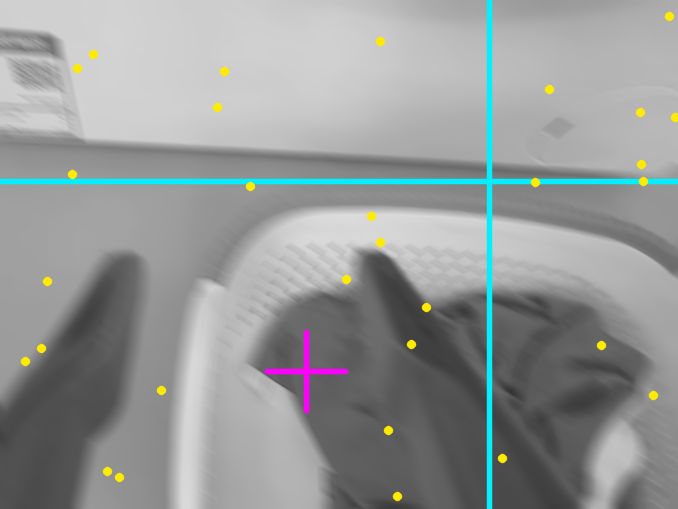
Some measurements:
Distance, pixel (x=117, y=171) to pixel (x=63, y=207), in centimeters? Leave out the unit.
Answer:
4.9
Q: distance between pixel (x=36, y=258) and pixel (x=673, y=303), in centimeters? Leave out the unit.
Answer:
39.3
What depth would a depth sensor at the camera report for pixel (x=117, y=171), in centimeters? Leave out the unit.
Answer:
39.5
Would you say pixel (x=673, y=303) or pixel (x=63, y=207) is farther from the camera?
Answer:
pixel (x=63, y=207)
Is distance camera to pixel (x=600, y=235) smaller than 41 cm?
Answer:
yes
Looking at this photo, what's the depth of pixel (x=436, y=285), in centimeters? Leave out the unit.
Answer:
35.7
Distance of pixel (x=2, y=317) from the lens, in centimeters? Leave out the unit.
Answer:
33.6
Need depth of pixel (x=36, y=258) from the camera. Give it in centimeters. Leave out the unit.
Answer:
35.6
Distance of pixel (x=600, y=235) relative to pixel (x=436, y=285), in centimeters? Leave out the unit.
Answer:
9.6
